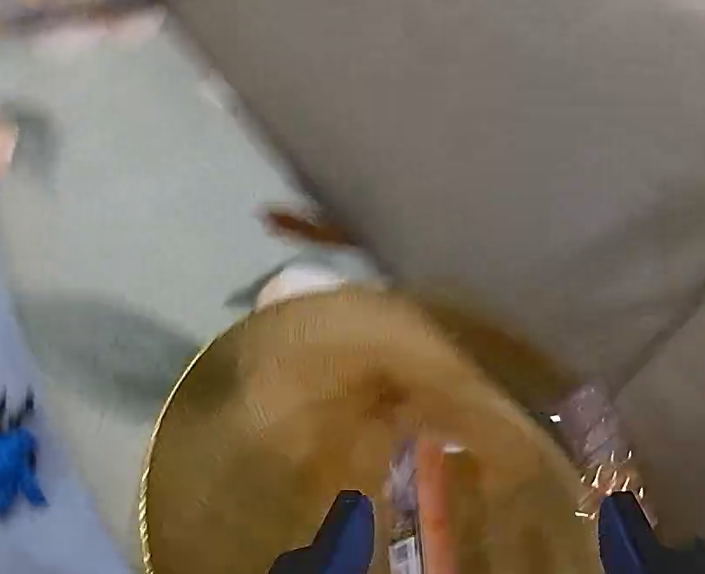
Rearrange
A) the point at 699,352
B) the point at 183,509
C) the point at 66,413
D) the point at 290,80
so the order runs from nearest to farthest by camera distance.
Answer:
1. the point at 183,509
2. the point at 66,413
3. the point at 699,352
4. the point at 290,80

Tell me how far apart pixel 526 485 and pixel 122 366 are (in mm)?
261

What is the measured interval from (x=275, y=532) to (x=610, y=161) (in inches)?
11.23

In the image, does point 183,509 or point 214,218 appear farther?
point 214,218

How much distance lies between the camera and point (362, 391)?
303 mm

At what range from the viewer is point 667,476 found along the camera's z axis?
0.298 meters

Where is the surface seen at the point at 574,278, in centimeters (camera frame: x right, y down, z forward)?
(14.1, -0.8, 32.2)

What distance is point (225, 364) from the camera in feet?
0.782

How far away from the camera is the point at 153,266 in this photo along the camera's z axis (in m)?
0.347

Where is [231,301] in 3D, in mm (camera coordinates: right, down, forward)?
(-81, 8, 351)

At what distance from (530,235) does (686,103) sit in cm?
13.6

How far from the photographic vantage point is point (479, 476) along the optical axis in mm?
308

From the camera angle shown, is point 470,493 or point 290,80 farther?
point 290,80

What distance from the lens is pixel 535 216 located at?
332 millimetres

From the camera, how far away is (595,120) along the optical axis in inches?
11.81

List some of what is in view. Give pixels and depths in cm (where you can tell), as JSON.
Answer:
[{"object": "blue toy", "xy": [3, 461]}, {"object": "grey sofa cushion", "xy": [532, 92], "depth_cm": 32.2}, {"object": "amber glass plate", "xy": [245, 448]}]

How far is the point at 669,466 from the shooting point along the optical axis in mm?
297

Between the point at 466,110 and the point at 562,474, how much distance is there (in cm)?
25.8
